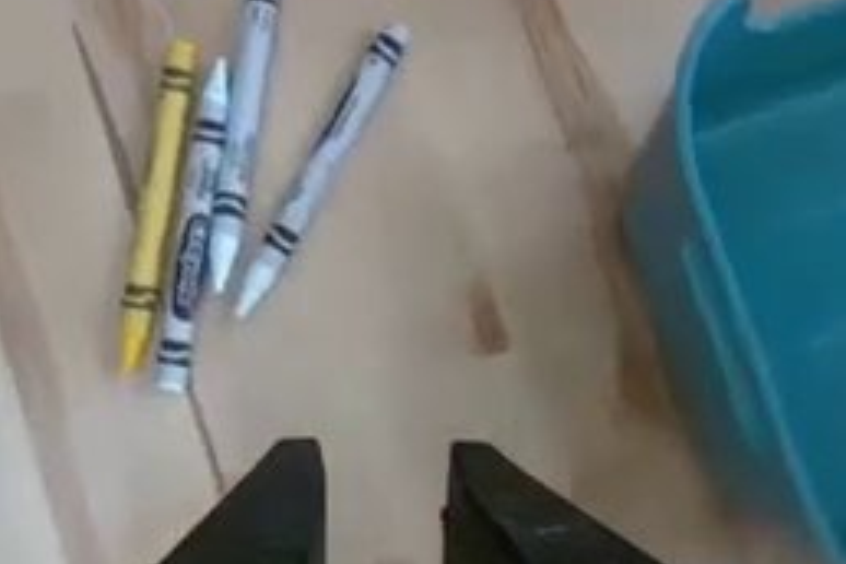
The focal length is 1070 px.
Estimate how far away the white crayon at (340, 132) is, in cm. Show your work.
True size ≈ 9.2 cm
Endpoints: (238, 316), (400, 27)
Size in pixels = √((400 − 238)² + (316 − 27)²) = 331 px
Depth = focal length × true size ÷ size in pixels = 1070 × 9.2 ÷ 331 = 29.7 cm
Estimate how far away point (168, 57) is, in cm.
29.3
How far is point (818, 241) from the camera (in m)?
0.293
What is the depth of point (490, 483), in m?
0.095
